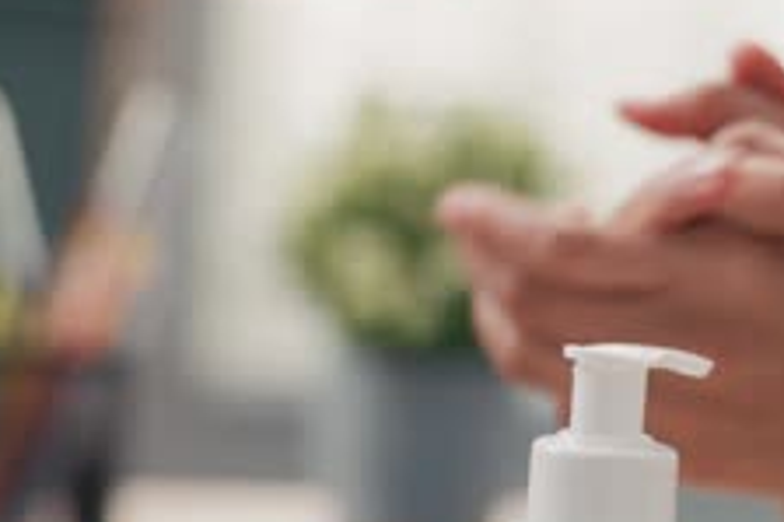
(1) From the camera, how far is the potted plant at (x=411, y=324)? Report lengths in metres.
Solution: 1.343 m
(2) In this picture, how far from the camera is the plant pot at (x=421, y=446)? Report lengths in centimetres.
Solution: 135.4 cm
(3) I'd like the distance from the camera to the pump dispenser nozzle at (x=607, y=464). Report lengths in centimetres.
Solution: 64.7 cm
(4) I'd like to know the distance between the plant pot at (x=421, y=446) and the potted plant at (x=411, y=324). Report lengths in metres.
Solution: 0.056 m
